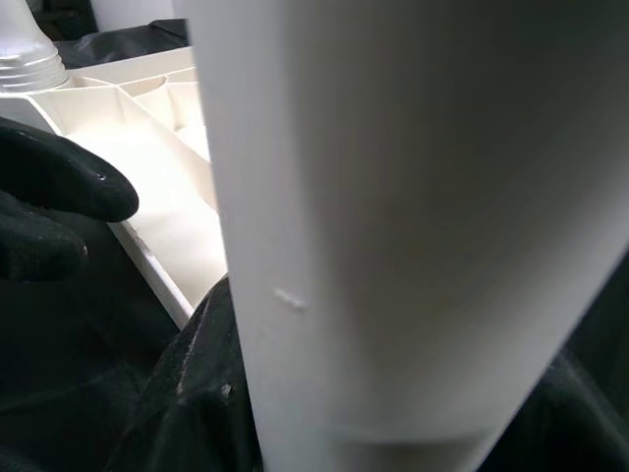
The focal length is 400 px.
The estimated depth of the point at <218, 326> from the camera is 66 millimetres.
The estimated depth of the point at <219, 287> from the camera is 73 millimetres.
The estimated depth of the point at <456, 105> from the camera is 41 millimetres.
The estimated depth of the point at <269, 21> from the camera is 40 millimetres.
The estimated depth of the point at <195, 358> from the camera is 61 millimetres.
The estimated depth of the point at <404, 191> from the camera is 46 millimetres.
In camera coordinates, the point at <237, 78> has a depth of 45 millimetres.
